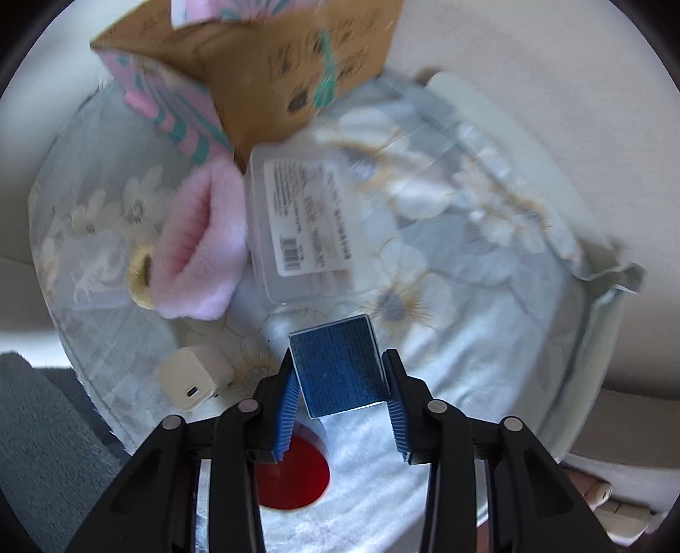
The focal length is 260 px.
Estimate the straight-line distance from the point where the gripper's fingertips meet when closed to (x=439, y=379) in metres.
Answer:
0.092

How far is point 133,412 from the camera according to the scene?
0.126 m

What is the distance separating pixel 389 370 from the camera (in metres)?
0.099

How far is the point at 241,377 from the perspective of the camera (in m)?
0.157

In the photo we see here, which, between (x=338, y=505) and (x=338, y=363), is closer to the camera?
(x=338, y=363)

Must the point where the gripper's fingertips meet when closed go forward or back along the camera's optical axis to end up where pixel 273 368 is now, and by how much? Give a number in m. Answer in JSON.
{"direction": "forward", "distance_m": 0.032}

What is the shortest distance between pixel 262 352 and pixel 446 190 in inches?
7.47

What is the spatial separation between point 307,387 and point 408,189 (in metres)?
0.166

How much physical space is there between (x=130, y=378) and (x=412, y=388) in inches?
7.45

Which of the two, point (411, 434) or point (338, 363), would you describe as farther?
point (338, 363)

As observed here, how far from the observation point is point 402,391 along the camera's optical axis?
0.275 ft

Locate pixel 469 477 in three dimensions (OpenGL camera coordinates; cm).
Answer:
(3.0, -4.5, -4.2)

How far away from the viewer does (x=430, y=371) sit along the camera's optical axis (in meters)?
0.176

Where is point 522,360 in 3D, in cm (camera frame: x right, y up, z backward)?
(15.6, -6.6, -17.6)

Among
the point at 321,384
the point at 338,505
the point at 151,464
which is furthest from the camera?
the point at 338,505

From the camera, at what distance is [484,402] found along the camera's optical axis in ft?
0.556

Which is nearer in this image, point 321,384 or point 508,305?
point 321,384

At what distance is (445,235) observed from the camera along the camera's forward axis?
19.7 centimetres

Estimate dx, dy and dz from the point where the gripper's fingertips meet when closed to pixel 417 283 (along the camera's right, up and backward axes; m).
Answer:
(0.057, 0.037, -0.060)

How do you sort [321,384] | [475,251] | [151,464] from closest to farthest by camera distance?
[151,464]
[321,384]
[475,251]

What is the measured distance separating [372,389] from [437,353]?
0.340 feet

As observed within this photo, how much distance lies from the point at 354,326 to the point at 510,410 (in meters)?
0.178

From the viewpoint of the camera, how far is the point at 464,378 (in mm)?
173

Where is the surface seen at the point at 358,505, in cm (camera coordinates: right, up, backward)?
(1.4, -16.1, -14.0)

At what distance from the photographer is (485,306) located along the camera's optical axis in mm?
183

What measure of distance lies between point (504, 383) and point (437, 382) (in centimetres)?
6.3

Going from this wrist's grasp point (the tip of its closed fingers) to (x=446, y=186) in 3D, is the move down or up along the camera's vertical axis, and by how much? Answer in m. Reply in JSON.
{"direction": "up", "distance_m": 0.118}
